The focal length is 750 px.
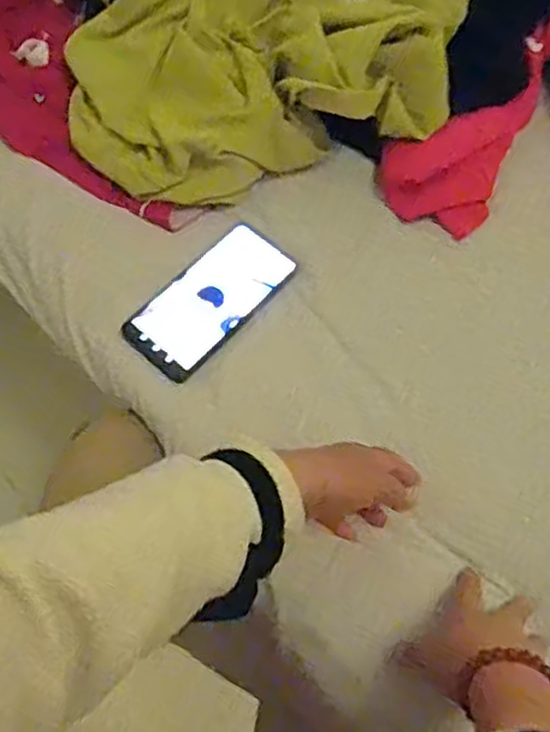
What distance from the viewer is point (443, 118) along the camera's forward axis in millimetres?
687

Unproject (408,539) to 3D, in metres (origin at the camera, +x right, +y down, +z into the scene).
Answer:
(0.108, 0.141, 0.631)

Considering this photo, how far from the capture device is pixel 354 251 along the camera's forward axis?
698mm

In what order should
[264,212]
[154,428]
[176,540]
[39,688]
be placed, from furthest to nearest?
[264,212], [154,428], [176,540], [39,688]

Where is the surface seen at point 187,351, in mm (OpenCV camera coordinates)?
(-77, -13, 650)

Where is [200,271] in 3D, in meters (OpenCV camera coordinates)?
(-0.069, -0.088, 0.683)

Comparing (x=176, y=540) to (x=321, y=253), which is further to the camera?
(x=321, y=253)

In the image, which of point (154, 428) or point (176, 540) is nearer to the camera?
point (176, 540)

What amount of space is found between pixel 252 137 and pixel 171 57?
107 mm

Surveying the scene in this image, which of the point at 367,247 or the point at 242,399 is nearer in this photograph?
the point at 242,399

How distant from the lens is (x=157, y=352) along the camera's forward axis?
2.143ft

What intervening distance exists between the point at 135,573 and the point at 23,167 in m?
0.490

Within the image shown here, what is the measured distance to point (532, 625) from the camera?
24.07 inches

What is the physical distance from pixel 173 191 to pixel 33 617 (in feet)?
1.529

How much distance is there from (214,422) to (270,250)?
0.177 metres

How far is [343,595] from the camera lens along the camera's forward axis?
600mm

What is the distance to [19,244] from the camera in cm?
70.3

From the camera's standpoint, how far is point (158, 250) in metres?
0.684

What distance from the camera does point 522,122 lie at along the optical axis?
71.1 cm

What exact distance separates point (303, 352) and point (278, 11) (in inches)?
12.39

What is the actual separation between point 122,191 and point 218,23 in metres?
0.179

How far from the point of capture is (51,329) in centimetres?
68.5

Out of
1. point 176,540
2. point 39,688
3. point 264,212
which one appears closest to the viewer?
point 39,688
